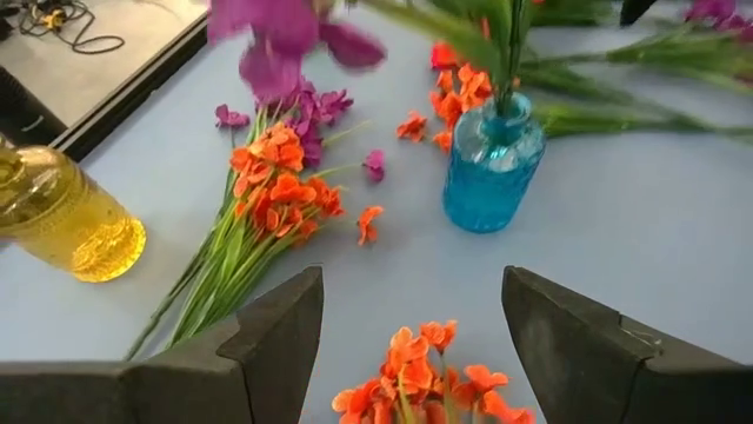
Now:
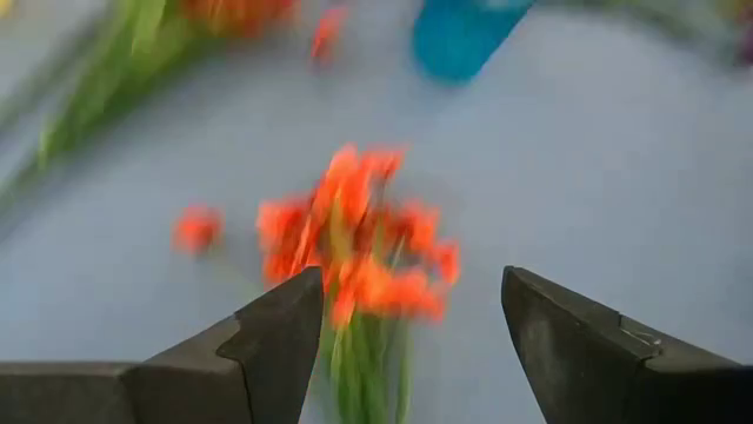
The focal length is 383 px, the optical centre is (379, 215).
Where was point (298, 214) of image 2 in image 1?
[370, 392]
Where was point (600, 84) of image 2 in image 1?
[644, 194]
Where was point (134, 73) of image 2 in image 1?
[224, 289]
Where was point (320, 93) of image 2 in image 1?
[374, 269]
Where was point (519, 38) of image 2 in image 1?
[546, 174]
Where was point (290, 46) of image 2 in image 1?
[343, 234]
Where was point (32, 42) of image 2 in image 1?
[154, 279]
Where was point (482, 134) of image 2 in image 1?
hidden
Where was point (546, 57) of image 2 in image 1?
[578, 184]
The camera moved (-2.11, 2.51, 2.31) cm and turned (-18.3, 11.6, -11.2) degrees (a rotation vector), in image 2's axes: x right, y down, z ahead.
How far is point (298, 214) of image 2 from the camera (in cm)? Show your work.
Same point in image 1: (370, 392)
Lens distortion: small
Corrected for the turn = (370, 392) rotated by (18.3, -11.6, 11.2) degrees = (274, 250)
Parallax in y = 250 - 214 = 36 px
Pixels from centre = 250 - 215 = 35 px
Depth = (focal length * move down - pixels from centre * move ahead) / parallax = (383 * 2.51 - 35 * 2.31) / 36 = (961.33 - 80.85) / 36 = 880.48 / 36 = 24.5 cm
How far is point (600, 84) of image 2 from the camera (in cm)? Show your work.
Same point in image 1: (644, 194)
Lens distortion: small
Corrected for the turn = (644, 194) rotated by (18.3, -11.6, 11.2) degrees = (562, 118)
Parallax in x = 562 - 600 = -38 px
Pixels from centre = 562 - 379 = 183 px
Depth = (focal length * move right - pixels from centre * move ahead) / parallax = (383 * (-2.11) - 183 * 2.31) / (-38) = (-808.13 - 422.73) / (-38) = -1230.86 / (-38) = 32.4 cm
